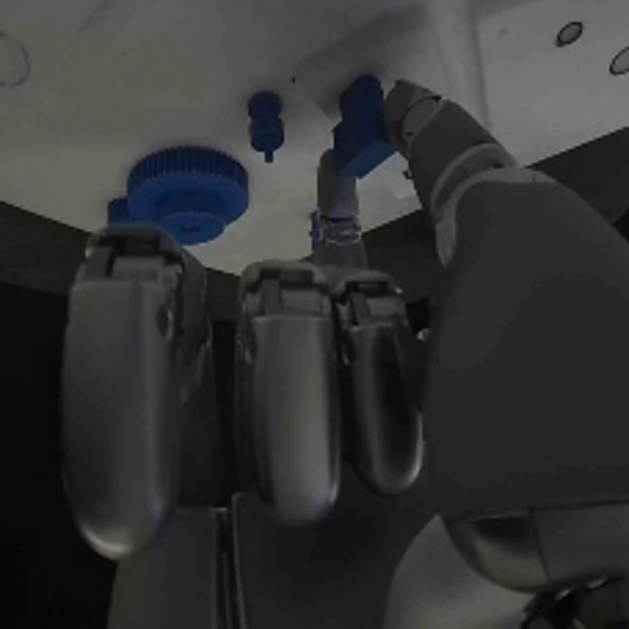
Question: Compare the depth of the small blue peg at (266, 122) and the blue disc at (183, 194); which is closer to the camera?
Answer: the small blue peg

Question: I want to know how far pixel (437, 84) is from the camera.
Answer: 5.2 in

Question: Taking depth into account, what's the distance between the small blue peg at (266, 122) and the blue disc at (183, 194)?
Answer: 2.1 in

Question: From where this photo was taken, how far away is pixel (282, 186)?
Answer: 8.2 in

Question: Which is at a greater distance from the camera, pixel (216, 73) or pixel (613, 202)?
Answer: pixel (613, 202)

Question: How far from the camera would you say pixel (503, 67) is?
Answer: 4.9 in

